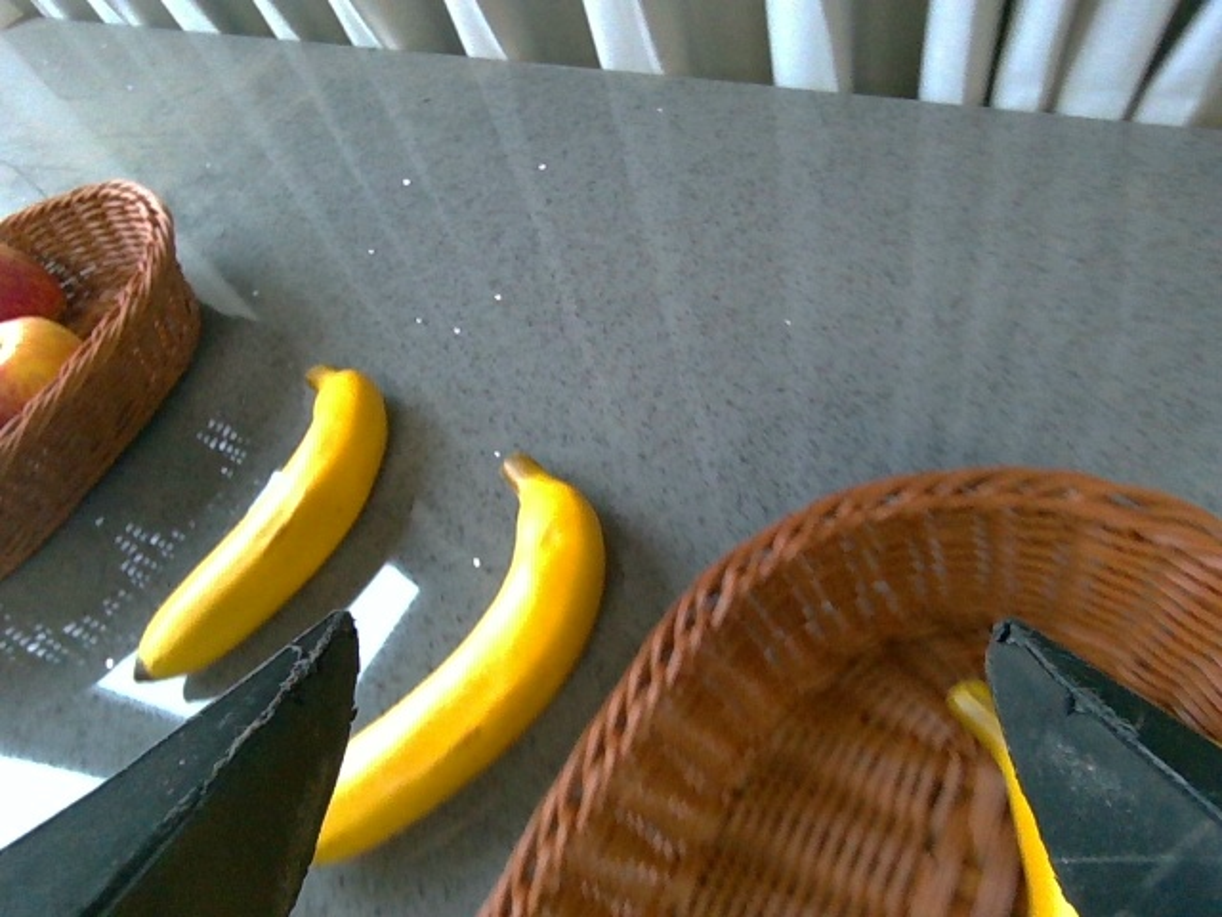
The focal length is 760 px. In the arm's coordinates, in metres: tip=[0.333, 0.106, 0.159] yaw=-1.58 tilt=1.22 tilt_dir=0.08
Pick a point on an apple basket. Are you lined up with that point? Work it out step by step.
Apple basket: at (94, 365)
Going straight down, the gripper lands at: (752, 900)
Error right in the picture: about -0.321 m
Error up in the picture: about 0.249 m
Picture right, in the arm's axes = (cos(yaw), sin(yaw)) = (cos(-1.58), sin(-1.58)) = (-0.009, -1.000)
Picture up, in the arm's axes = (-sin(yaw), cos(yaw)) = (1.000, -0.009)
Move = error right * picture right + error up * picture up = -0.321 * (-0.009, -1.000) + 0.249 * (1.000, -0.009) = (0.252, 0.319) m
Target = tip + move = (0.333, 0.106) + (0.252, 0.319) = (0.585, 0.425) m
Length of the move = sqrt(0.252^2 + 0.319^2) = 0.407 m
Lined up (within 0.02 m)? 0.407 >= 0.02, so no
